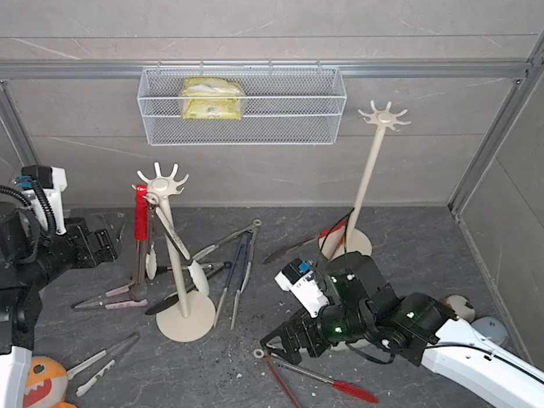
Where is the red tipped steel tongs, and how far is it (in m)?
(353, 390), 0.909 m
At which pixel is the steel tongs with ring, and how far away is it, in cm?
(256, 223), 117.6 cm
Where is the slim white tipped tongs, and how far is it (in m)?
(72, 372), 0.906 m
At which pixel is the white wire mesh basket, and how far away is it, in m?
(305, 108), 0.906 m
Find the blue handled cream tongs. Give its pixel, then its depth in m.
(246, 251), 1.119 m
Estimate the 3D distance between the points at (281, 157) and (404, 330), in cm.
69.7
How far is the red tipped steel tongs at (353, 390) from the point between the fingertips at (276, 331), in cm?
29.2
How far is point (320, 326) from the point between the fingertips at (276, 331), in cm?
11.2
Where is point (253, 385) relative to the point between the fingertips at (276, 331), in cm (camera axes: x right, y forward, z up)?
-3.3, 15.5, -14.7
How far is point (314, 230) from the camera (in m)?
1.18
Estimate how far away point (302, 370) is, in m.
0.91
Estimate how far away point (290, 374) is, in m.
0.91
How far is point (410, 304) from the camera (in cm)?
55.6
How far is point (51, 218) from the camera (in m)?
0.51
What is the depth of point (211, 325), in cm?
98.7
